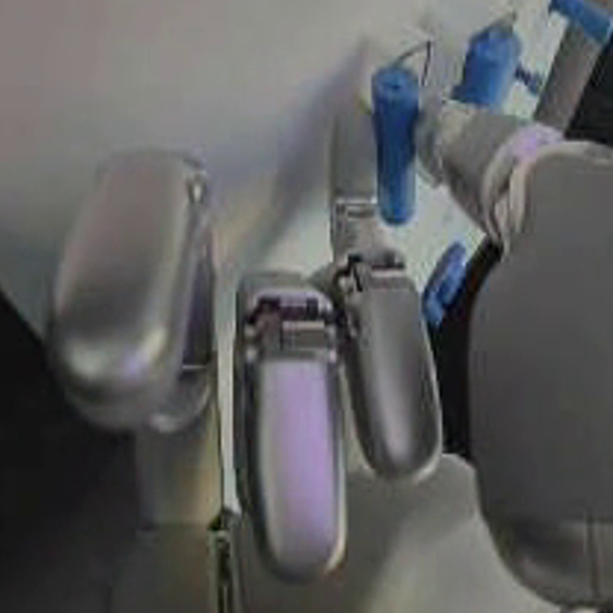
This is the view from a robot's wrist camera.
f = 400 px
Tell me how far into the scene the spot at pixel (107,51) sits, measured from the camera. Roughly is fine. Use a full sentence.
From the lens, the spot at pixel (107,51) is about 7 centimeters away.
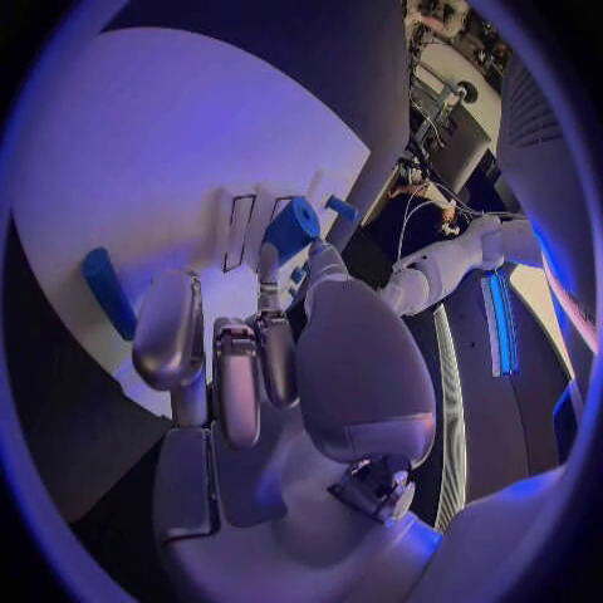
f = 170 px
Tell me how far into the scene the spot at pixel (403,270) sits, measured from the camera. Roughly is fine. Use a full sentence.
From the lens, the spot at pixel (403,270) is about 33 centimeters away.
